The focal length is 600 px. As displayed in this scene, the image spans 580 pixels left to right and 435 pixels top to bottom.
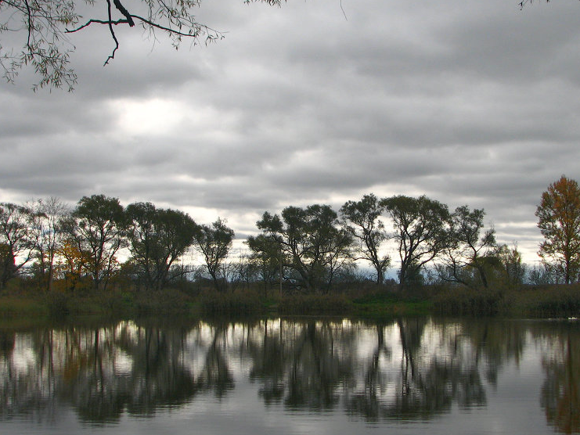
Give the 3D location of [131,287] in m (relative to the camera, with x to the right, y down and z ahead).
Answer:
(-14.85, 6.55, 56.92)

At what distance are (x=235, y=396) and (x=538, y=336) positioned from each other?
16.4 metres

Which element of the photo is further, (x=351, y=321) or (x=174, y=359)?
(x=351, y=321)

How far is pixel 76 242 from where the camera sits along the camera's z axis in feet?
176

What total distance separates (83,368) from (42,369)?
92 centimetres

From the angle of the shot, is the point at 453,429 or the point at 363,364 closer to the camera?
the point at 453,429

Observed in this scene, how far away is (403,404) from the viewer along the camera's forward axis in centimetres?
1028

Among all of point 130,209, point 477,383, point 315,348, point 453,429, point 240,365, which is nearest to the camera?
point 453,429

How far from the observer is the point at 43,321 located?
34.0 meters

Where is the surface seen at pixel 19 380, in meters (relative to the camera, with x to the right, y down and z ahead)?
(-5.68, 3.44, 12.94)

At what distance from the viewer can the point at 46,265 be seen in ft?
171

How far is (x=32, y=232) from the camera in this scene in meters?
52.1

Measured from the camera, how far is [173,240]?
2357 inches

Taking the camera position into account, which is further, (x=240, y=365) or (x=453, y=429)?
(x=240, y=365)

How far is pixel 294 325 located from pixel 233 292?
18558 mm

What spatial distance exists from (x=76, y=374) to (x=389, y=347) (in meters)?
10.3

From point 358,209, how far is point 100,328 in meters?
30.7

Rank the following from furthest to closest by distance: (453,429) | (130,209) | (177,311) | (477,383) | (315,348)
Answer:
(130,209)
(177,311)
(315,348)
(477,383)
(453,429)

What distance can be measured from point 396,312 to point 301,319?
10348 mm

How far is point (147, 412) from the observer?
9.70 metres

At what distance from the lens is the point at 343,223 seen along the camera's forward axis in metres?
55.9

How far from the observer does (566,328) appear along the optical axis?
2765 centimetres

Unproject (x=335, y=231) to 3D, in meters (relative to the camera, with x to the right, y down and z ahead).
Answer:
(4.23, 1.27, 55.49)
